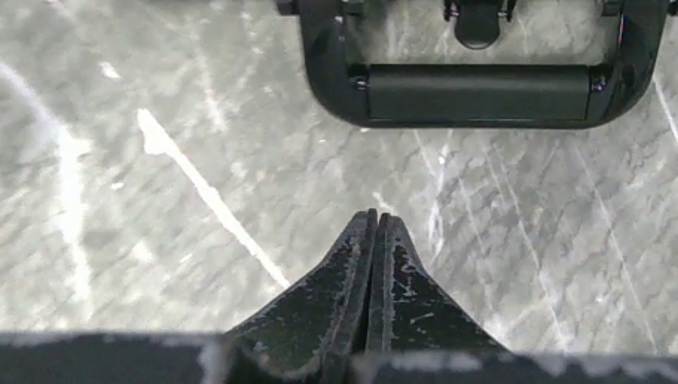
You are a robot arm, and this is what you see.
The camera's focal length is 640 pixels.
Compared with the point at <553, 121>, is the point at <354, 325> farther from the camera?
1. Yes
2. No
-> 2.
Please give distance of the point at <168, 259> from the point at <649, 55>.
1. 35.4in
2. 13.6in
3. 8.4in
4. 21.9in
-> 3.
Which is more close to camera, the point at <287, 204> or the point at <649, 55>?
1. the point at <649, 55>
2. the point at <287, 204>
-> 1.
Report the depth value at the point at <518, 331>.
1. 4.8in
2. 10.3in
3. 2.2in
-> 2.
